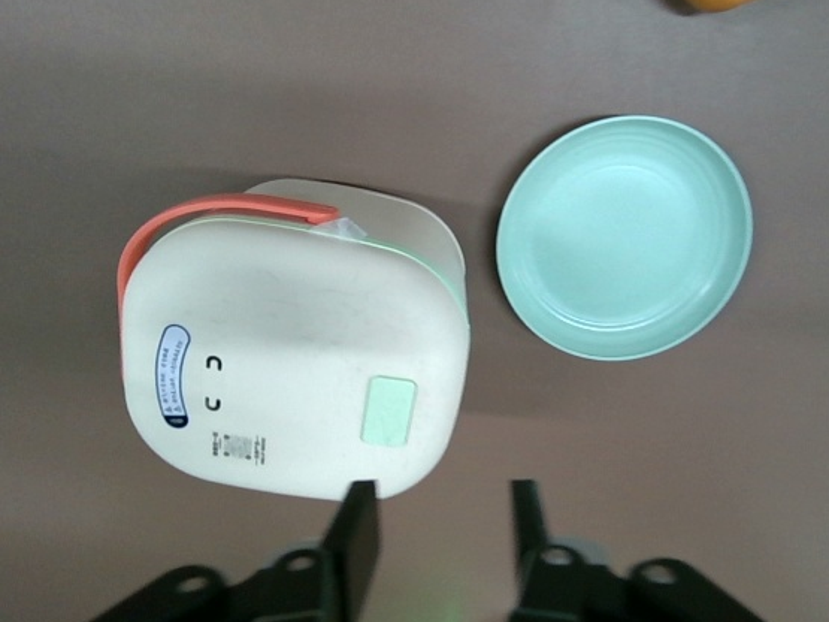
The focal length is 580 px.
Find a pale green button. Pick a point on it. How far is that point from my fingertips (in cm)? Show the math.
Where the fingertips would meet: at (448, 495), depth ~ 15.5 cm
Pale green button: at (390, 401), depth ~ 31.3 cm
Ahead = object depth - fingertip depth = 31.3 - 15.5 = 15.8 cm
Right of the fingertips ~ -4.1 cm
Down from the fingertips ~ 0.3 cm
Total distance = sqrt(ahead**2 + right**2 + down**2) = sqrt(15.8**2 + (-4.1)**2 + 0.3**2) = 16.3 cm
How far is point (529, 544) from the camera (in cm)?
11.7
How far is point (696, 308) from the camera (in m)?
0.485
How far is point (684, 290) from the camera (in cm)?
48.9
